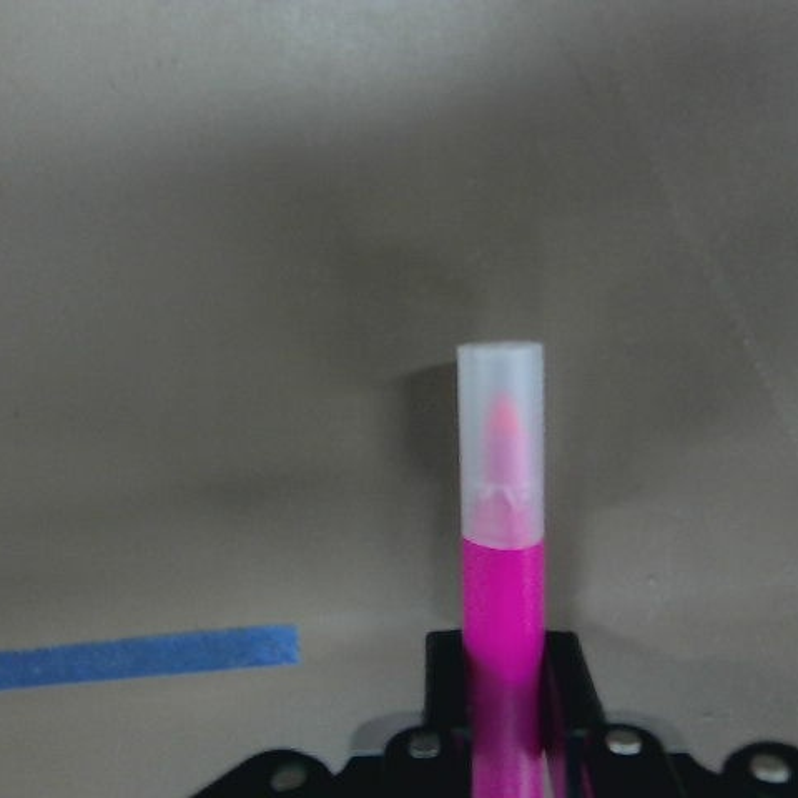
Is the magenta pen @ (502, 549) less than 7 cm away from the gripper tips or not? Yes
